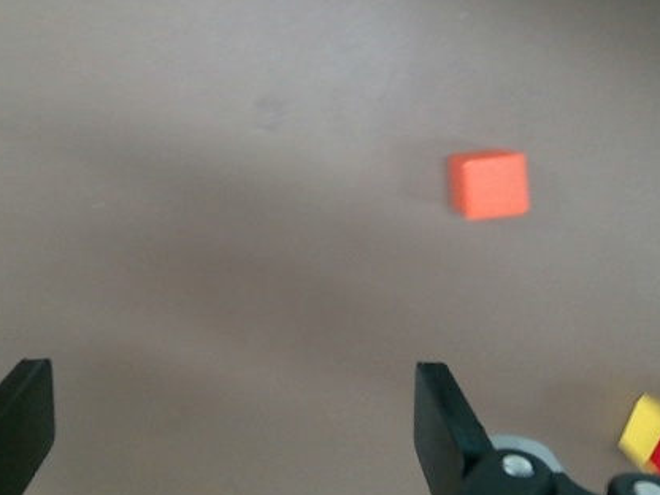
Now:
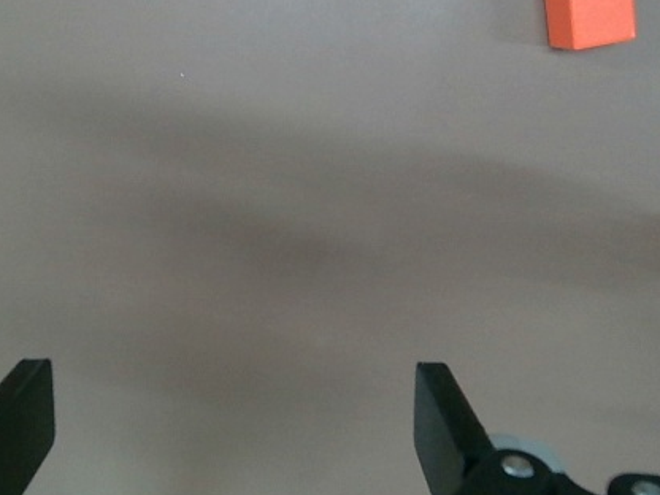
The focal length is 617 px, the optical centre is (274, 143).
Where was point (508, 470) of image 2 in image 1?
on the gripper
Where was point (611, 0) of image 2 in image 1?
[506, 175]
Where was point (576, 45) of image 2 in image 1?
[473, 213]
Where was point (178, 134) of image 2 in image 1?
[92, 258]
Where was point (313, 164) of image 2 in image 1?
[221, 299]
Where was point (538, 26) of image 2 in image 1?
[444, 186]
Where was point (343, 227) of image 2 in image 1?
[246, 364]
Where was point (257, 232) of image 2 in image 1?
[162, 361]
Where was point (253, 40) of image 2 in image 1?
[171, 176]
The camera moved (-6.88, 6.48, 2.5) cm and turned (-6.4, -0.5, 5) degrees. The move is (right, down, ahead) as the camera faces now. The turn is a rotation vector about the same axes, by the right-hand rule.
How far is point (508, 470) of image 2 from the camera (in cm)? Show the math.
Same point in image 1: it moves with the camera, so can't triangulate
Depth by eye ~ 10.2 cm
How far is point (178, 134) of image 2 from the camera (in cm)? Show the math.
Same point in image 1: (92, 258)
Lens distortion: small
Without the rotation = (92, 258) rotated by (6.4, 0.5, -5) degrees = (108, 203)
Parallax in x = 108 - 178 = -70 px
Pixels from centre = 108 - 274 = -166 px
Depth = (focal length * move right - pixels from centre * move ahead) / parallax = (617 * (-6.88) - (-166) * 2.5) / (-70) = (-4244.96 - (-415)) / (-70) = -3829.96 / (-70) = 54.7 cm
